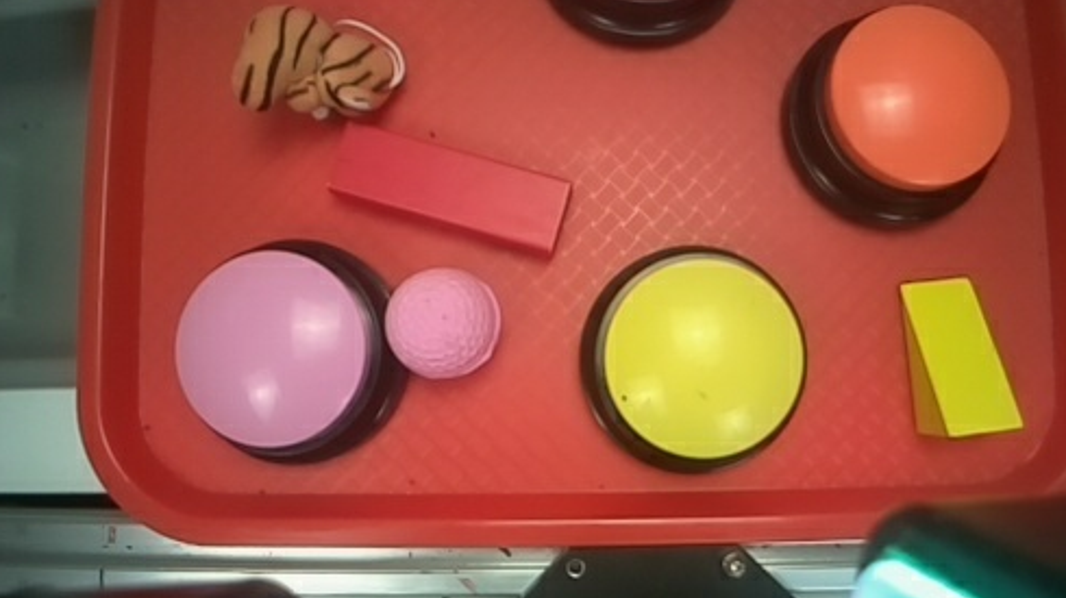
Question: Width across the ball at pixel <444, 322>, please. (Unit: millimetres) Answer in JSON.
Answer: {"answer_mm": 40}

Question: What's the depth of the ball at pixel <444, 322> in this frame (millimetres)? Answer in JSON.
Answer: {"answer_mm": 244}

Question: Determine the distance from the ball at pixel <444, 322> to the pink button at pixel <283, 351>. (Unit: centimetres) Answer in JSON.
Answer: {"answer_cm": 5.7}

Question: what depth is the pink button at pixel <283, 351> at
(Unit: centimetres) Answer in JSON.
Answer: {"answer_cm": 24.5}

